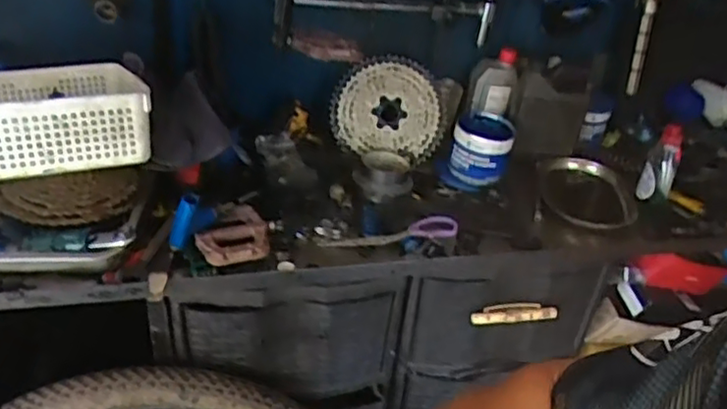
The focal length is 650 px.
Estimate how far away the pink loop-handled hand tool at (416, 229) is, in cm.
98.1
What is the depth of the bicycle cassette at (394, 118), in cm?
118.5
